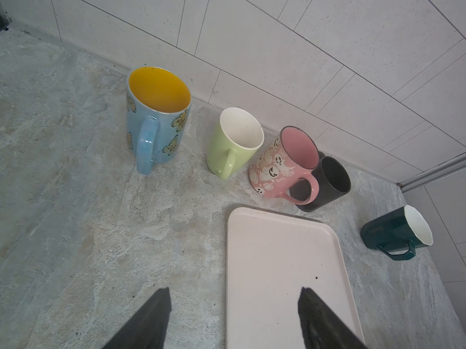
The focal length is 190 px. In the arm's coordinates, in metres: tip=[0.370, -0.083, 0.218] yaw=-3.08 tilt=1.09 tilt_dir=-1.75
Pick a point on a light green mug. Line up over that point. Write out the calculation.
Light green mug: at (241, 137)
Where the gripper would land: (163, 313)
Offset right in the image ~ 0.080 m
Offset up in the image ~ 0.262 m
Image right, in the arm's axes = (cos(yaw), sin(yaw)) = (cos(-3.08), sin(-3.08)) = (-0.998, -0.062)
Image up, in the arm's axes = (-sin(yaw), cos(yaw)) = (0.062, -0.998)
Move = offset right * image right + offset up * image up = 0.080 * (-0.998, -0.062) + 0.262 * (0.062, -0.998) = (-0.064, -0.266) m
Target = tip + move = (0.370, -0.083) + (-0.064, -0.266) = (0.306, -0.349) m
Length of the move = sqrt((-0.064)**2 + (-0.266)**2) = 0.274 m
Lined up already (within 0.02 m)? 0.274 >= 0.02, so no
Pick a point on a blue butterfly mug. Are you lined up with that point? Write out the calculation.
Blue butterfly mug: at (159, 96)
Where the gripper would land: (163, 313)
Offset right in the image ~ -0.069 m
Offset up in the image ~ 0.271 m
Image right, in the arm's axes = (cos(yaw), sin(yaw)) = (cos(-3.08), sin(-3.08)) = (-0.998, -0.062)
Image up, in the arm's axes = (-sin(yaw), cos(yaw)) = (0.062, -0.998)
Move = offset right * image right + offset up * image up = -0.069 * (-0.998, -0.062) + 0.271 * (0.062, -0.998) = (0.086, -0.266) m
Target = tip + move = (0.370, -0.083) + (0.086, -0.266) = (0.456, -0.349) m
Length of the move = sqrt(0.086**2 + (-0.266)**2) = 0.280 m
Lined up (within 0.02 m)? 0.280 >= 0.02, so no
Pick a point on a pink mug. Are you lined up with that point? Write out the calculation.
Pink mug: at (287, 161)
Where the gripper would land: (163, 313)
Offset right in the image ~ 0.145 m
Offset up in the image ~ 0.198 m
Image right, in the arm's axes = (cos(yaw), sin(yaw)) = (cos(-3.08), sin(-3.08)) = (-0.998, -0.062)
Image up, in the arm's axes = (-sin(yaw), cos(yaw)) = (0.062, -0.998)
Move = offset right * image right + offset up * image up = 0.145 * (-0.998, -0.062) + 0.198 * (0.062, -0.998) = (-0.132, -0.207) m
Target = tip + move = (0.370, -0.083) + (-0.132, -0.207) = (0.238, -0.290) m
Length of the move = sqrt((-0.132)**2 + (-0.207)**2) = 0.246 m
Lined up (within 0.02 m)? 0.246 >= 0.02, so no
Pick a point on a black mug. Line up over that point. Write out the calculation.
Black mug: at (328, 165)
Where the gripper would land: (163, 313)
Offset right in the image ~ 0.282 m
Offset up in the image ~ 0.252 m
Image right, in the arm's axes = (cos(yaw), sin(yaw)) = (cos(-3.08), sin(-3.08)) = (-0.998, -0.062)
Image up, in the arm's axes = (-sin(yaw), cos(yaw)) = (0.062, -0.998)
Move = offset right * image right + offset up * image up = 0.282 * (-0.998, -0.062) + 0.252 * (0.062, -0.998) = (-0.266, -0.269) m
Target = tip + move = (0.370, -0.083) + (-0.266, -0.269) = (0.104, -0.352) m
Length of the move = sqrt((-0.266)**2 + (-0.269)**2) = 0.378 m
Lined up already (within 0.02 m)? 0.378 >= 0.02, so no
